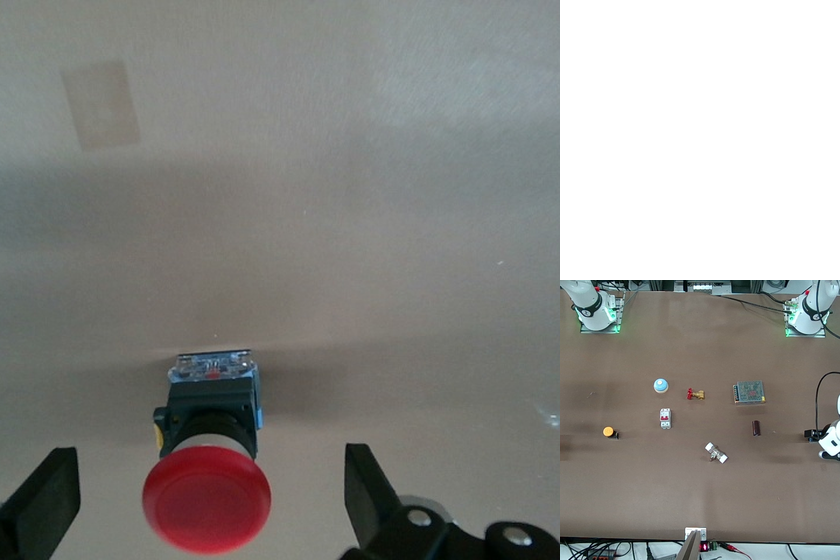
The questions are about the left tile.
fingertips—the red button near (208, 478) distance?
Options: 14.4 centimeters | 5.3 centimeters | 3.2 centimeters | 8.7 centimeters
3.2 centimeters
